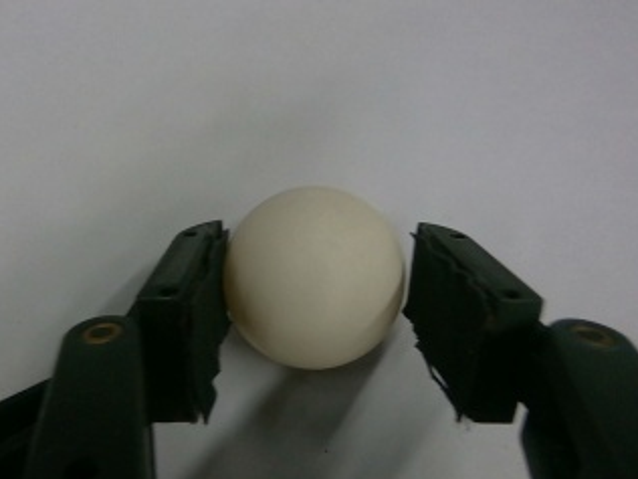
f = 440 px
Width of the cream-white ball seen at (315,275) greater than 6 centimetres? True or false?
false

